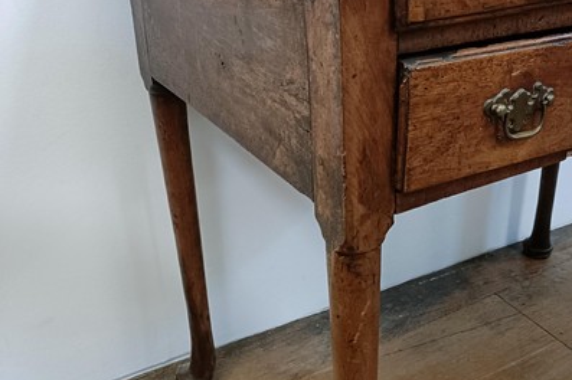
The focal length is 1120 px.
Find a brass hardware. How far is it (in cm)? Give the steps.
Position in the image: (520, 110)
Endpoints: (489, 117), (553, 97)
Size in the image = sqrt((553 - 489)**2 + (117 - 97)**2) = 67 px
Actual size ~ 7.1 cm
Distance from the camera = focal length * actual size / size in the image = 1120 * 7.1 / 67 = 118.7 cm
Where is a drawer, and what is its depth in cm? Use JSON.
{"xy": [474, 97], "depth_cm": 113.5}
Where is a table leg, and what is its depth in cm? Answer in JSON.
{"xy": [186, 236], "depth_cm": 168.5}
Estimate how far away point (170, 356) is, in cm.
191.2
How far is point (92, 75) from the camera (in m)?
1.629
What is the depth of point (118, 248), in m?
1.766
